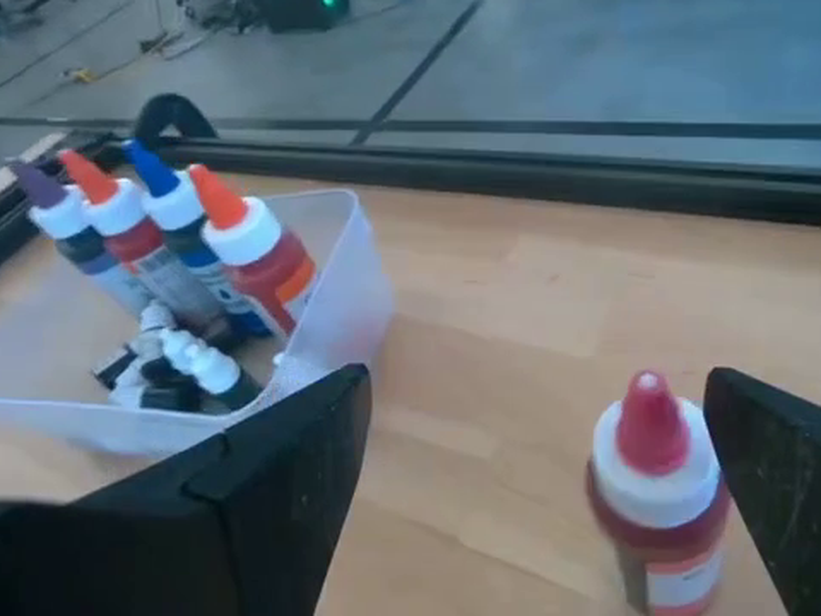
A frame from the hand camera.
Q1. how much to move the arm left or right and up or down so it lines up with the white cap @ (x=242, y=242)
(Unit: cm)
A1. Move 11.1 cm left and 0.2 cm up.

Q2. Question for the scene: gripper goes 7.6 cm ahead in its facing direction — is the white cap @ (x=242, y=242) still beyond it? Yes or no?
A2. yes

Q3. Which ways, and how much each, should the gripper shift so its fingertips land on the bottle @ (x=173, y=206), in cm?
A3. It needs 15.9 cm left, 1.0 cm up and 16.0 cm forward.

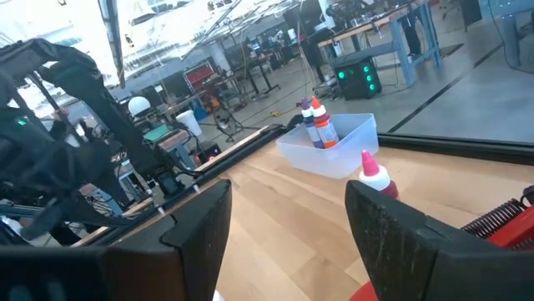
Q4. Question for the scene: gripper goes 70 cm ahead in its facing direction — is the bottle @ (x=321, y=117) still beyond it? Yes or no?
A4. no

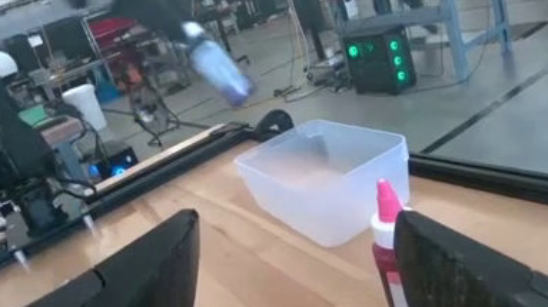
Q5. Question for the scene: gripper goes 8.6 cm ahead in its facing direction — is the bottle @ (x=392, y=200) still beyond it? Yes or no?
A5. yes

